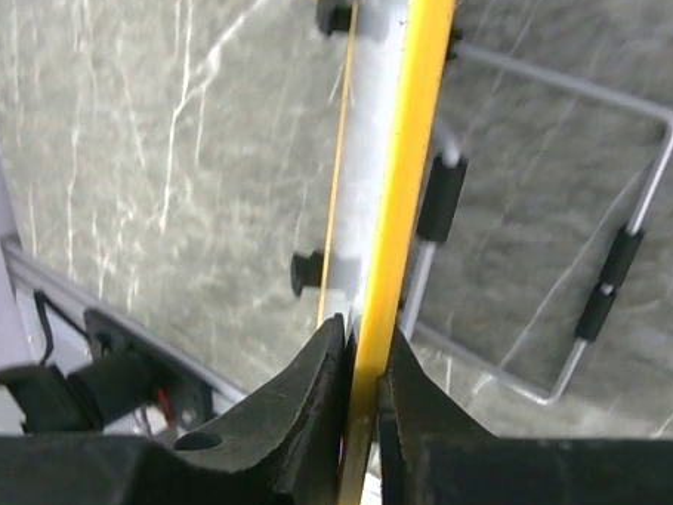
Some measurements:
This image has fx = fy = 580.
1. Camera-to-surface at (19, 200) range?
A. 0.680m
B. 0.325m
A
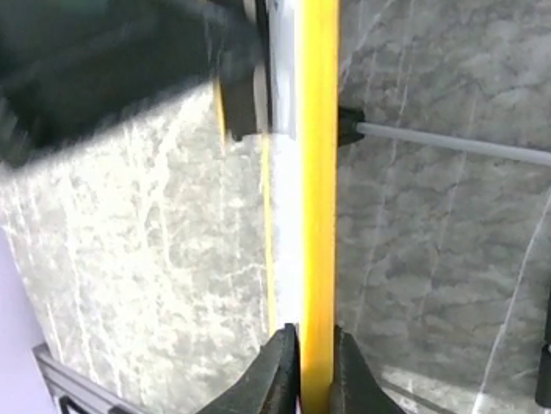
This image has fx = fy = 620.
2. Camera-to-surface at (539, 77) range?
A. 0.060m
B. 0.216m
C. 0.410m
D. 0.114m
B
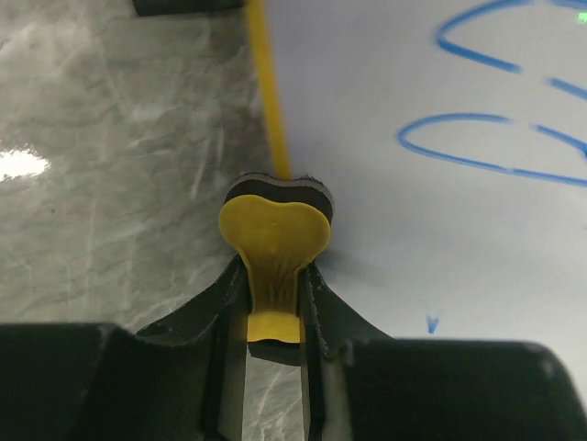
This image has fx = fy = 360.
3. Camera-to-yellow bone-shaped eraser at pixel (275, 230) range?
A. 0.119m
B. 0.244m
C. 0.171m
A
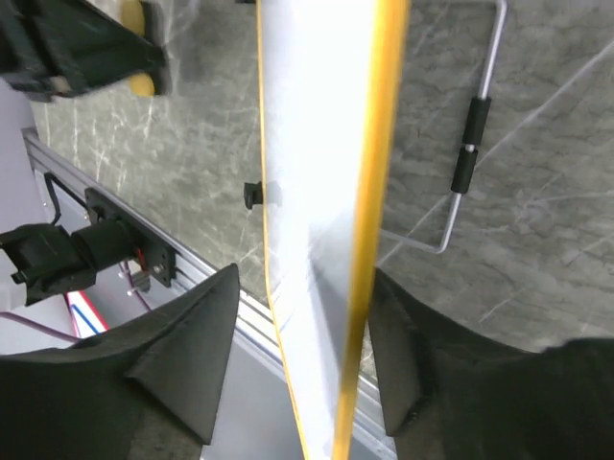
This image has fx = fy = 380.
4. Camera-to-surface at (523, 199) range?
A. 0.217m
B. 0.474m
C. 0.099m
A
